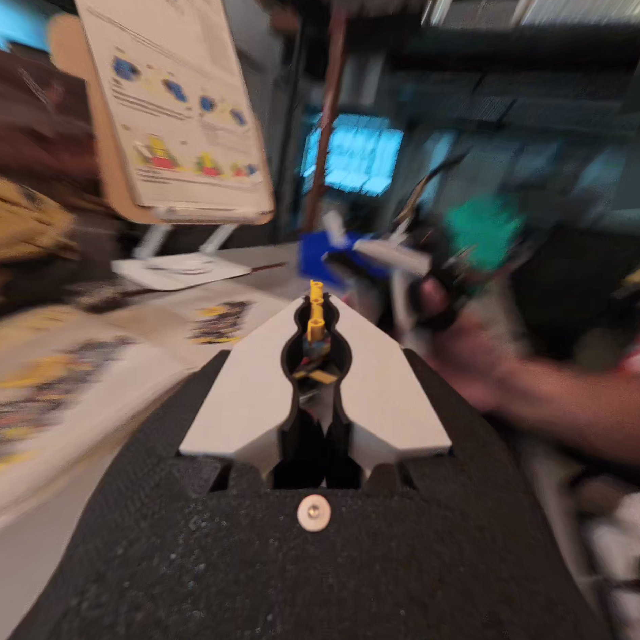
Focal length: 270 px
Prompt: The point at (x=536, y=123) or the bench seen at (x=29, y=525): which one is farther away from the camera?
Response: the point at (x=536, y=123)

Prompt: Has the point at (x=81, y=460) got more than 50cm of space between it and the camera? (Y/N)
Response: N

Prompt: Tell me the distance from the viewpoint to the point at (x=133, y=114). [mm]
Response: roughly 386mm

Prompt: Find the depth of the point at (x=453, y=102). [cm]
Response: roughly 482.4cm

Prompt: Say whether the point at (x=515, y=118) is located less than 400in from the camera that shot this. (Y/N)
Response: Y

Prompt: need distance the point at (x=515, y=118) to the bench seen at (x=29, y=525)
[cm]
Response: roughly 660.6cm

